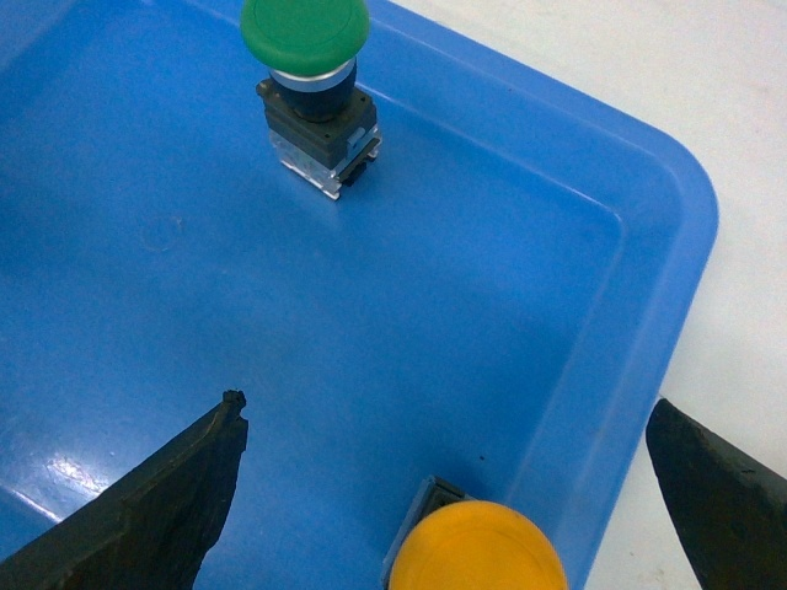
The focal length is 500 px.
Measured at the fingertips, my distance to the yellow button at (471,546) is 27 mm.
